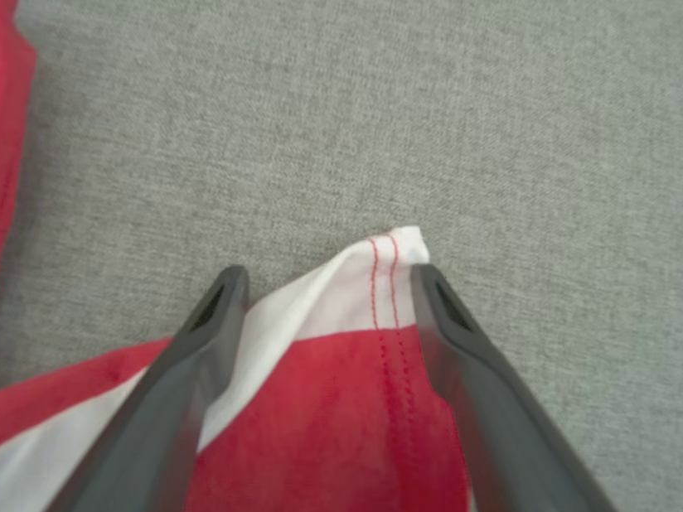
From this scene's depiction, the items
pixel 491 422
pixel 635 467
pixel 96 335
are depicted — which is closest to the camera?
pixel 491 422

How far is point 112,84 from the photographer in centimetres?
10.1

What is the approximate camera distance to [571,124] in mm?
129

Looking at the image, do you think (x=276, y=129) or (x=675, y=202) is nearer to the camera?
(x=276, y=129)

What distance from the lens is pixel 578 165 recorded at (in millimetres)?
127

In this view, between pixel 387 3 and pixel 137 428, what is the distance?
0.424ft

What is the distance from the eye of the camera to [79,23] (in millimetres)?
102

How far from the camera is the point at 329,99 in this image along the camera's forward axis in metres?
0.113

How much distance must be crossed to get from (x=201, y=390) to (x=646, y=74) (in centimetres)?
16.9

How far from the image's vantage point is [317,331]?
0.332ft

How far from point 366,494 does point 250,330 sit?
0.152ft

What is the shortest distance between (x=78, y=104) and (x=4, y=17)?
26 mm

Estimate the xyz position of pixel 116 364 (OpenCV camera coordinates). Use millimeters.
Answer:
(-48, 24, 85)

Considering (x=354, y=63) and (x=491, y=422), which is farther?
(x=354, y=63)

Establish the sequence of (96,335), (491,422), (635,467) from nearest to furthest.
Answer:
(491,422), (96,335), (635,467)

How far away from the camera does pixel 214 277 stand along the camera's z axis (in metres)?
0.099

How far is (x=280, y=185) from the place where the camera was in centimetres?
10.6

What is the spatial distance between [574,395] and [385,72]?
10.4 cm

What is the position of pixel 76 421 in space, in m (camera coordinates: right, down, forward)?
(-0.052, 0.033, 0.077)

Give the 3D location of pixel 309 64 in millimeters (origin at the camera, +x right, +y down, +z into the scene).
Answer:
(-9, -54, 114)

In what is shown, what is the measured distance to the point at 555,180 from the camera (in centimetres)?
12.4

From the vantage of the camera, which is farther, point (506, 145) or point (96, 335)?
point (506, 145)

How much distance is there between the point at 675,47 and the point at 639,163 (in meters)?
0.054
